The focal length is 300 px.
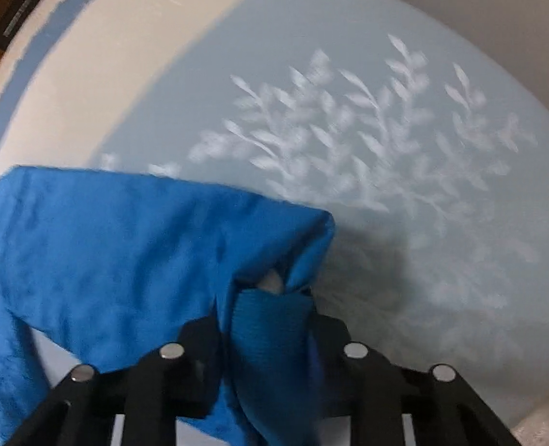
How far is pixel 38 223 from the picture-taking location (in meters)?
0.224

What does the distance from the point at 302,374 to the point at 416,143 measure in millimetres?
115

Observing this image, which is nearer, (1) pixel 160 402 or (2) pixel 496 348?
(1) pixel 160 402

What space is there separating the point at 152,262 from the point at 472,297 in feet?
0.569

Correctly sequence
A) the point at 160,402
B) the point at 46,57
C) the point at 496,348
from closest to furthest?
1. the point at 160,402
2. the point at 496,348
3. the point at 46,57

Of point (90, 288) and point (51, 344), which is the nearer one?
point (90, 288)

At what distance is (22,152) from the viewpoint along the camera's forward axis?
31.3cm

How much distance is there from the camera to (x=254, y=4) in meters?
0.186

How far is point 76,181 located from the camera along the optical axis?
21.2 centimetres

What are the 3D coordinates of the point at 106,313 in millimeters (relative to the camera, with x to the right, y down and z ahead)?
(-115, 62, 176)

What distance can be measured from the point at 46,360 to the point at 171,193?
0.241 metres

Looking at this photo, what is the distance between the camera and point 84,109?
0.823 ft

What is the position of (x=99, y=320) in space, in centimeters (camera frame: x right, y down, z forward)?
(-12.3, 6.8, 17.8)

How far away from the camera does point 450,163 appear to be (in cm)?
12.4

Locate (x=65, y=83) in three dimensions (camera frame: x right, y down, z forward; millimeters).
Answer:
(-269, -185, 290)

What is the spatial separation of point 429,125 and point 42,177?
0.329 m

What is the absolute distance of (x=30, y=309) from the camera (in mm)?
209

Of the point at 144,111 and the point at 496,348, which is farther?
the point at 144,111

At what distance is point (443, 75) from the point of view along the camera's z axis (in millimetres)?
130

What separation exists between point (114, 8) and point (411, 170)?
41.2cm

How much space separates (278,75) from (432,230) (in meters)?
0.122

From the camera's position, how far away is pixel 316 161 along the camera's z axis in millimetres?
149

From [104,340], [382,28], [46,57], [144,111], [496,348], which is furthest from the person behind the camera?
[46,57]
